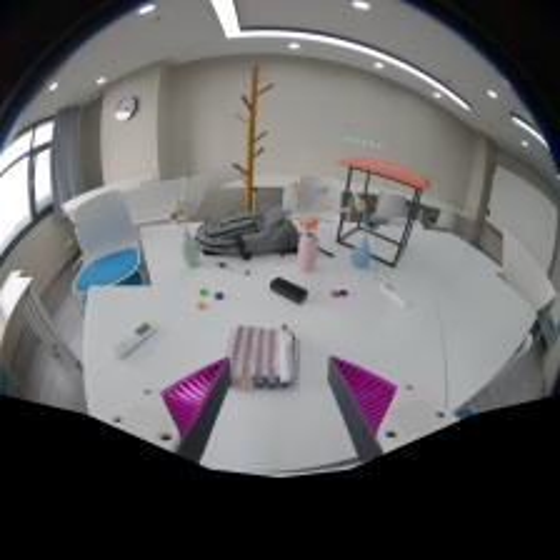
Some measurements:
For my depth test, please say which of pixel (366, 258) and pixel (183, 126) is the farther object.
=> Pixel (183, 126)
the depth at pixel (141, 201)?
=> 142 centimeters
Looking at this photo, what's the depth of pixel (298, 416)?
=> 42 centimeters
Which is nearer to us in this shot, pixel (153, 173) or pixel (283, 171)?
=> Pixel (153, 173)
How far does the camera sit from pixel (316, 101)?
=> 206 centimeters
